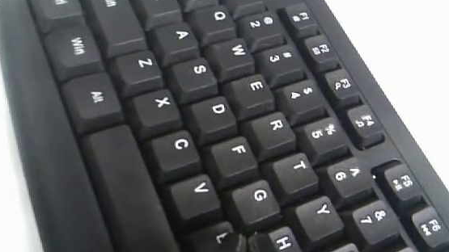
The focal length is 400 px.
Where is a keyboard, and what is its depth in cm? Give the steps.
Location: (183, 121)
Opposite edges: (28, 188), (444, 188)
Span in the image = 444 - 28 = 416 px
Physical span ≈ 15.5 cm
Depth = focal length * physical span / span in the image = 400 * 15.5 / 416 = 14.9 cm
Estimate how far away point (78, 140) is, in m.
0.144
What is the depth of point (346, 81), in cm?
16.8
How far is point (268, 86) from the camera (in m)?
0.165
